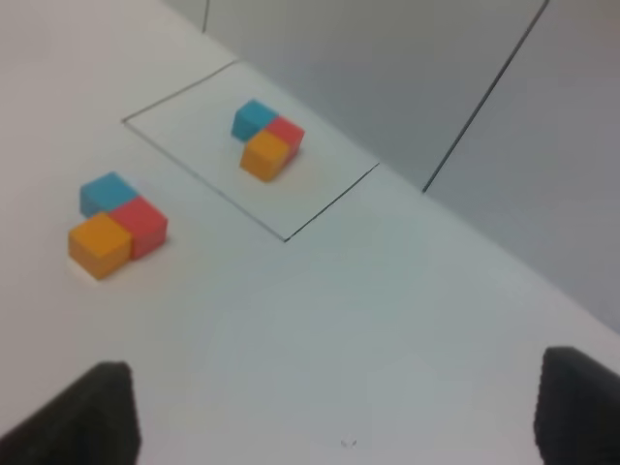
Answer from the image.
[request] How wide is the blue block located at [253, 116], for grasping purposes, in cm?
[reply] 3.7
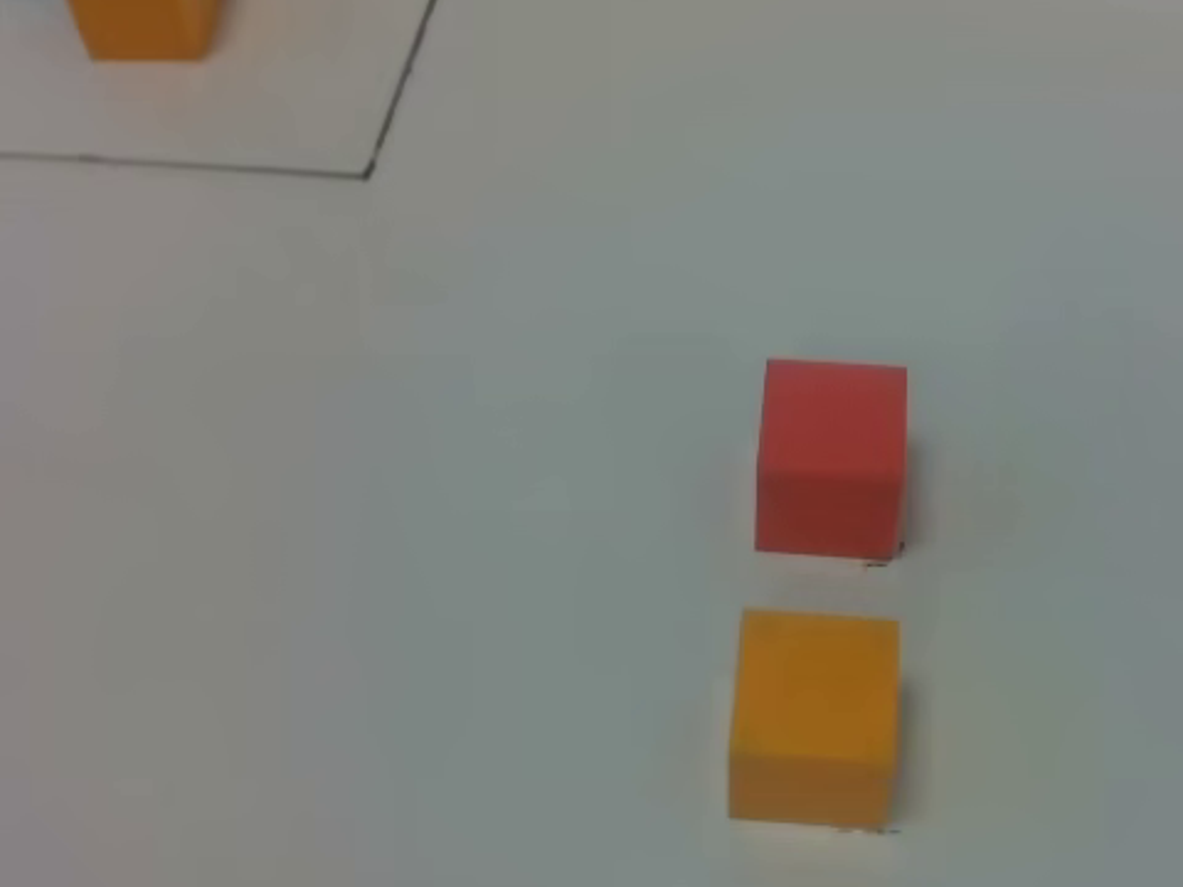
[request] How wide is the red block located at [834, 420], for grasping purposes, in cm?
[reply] 4.0
